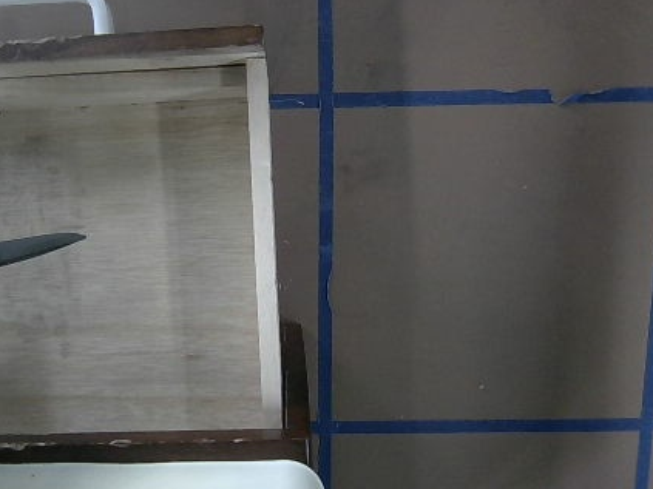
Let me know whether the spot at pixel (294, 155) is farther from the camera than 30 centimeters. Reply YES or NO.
YES.
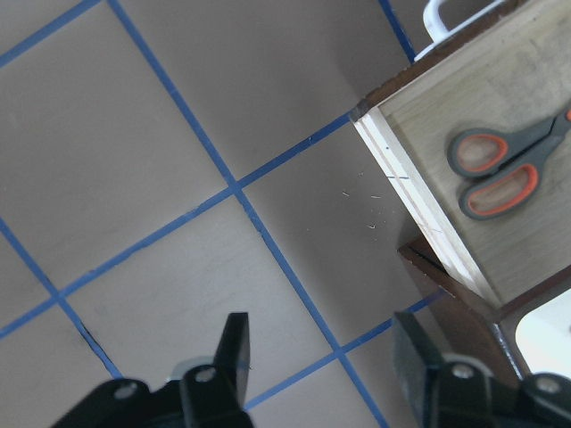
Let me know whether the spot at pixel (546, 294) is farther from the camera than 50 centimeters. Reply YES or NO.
NO.
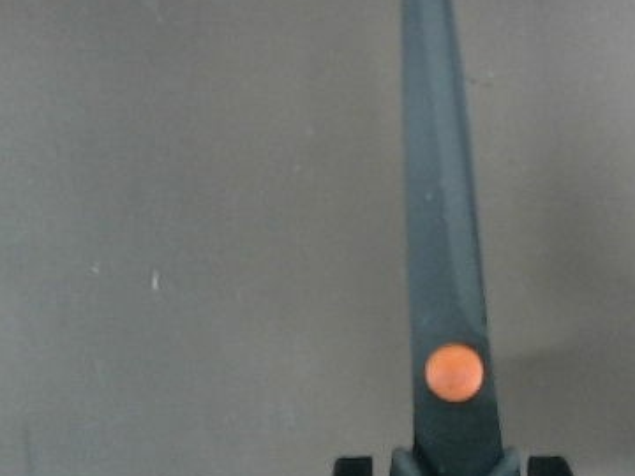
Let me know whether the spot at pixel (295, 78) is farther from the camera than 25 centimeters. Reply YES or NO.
NO.
